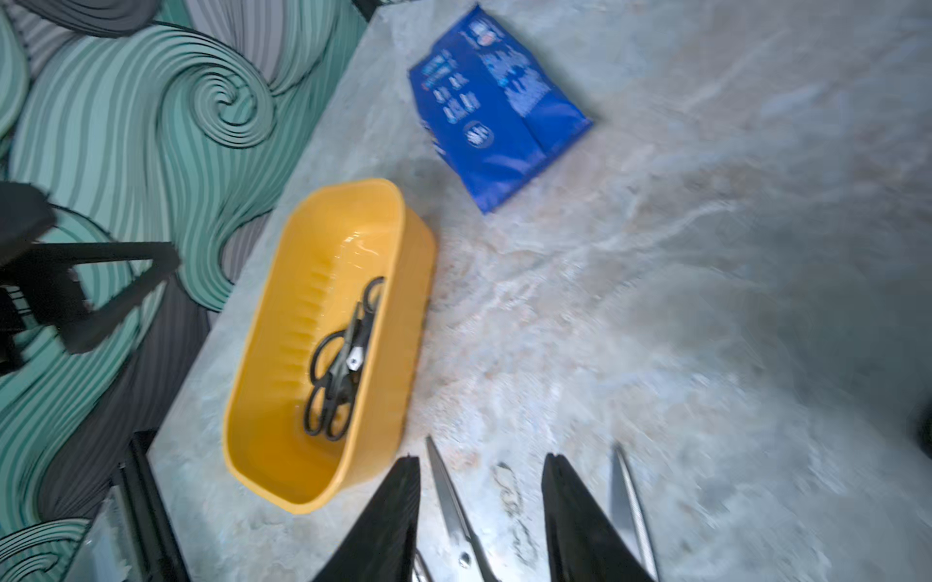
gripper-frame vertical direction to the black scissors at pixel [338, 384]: down
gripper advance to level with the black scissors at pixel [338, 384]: 16.8 centimetres
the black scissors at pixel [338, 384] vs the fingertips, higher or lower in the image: higher
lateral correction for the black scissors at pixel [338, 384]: left
